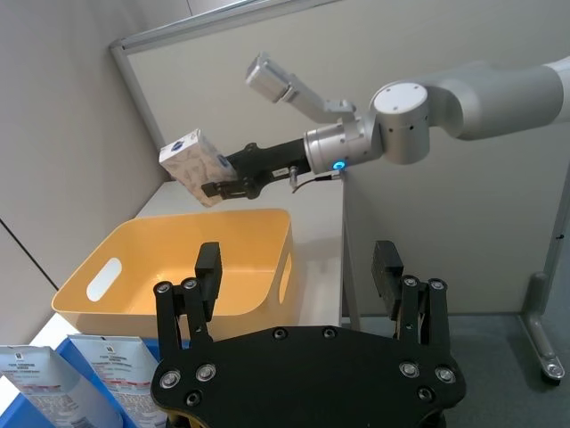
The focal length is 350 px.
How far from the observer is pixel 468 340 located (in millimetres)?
1023

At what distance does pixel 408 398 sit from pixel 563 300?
1.30 metres

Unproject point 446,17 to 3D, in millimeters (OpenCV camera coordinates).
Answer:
(291, -354, 622)

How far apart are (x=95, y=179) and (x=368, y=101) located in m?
0.57

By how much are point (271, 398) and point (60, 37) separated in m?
0.75

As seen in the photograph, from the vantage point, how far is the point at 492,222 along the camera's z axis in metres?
0.84

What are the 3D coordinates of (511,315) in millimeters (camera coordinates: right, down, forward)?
(666, 294, 1016)

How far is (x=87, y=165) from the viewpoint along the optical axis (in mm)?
664

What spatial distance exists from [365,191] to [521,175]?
339 mm

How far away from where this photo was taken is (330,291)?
50.0 centimetres

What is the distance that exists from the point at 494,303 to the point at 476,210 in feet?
1.12

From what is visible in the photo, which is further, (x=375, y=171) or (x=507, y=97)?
(x=375, y=171)

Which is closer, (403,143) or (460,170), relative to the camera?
(403,143)

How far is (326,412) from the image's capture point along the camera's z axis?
0.10 m

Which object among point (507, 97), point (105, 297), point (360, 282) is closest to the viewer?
point (507, 97)

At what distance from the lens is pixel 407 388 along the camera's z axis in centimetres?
10.3

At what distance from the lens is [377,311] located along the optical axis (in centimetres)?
108.6

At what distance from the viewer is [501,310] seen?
3.312 feet

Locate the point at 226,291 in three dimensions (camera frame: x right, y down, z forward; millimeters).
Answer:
(-86, 114, 524)

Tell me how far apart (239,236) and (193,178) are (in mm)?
109

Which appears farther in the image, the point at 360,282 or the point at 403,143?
the point at 360,282

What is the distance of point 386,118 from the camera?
1.263 feet

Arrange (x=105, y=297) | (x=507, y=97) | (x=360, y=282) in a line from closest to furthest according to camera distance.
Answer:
(x=507, y=97)
(x=105, y=297)
(x=360, y=282)
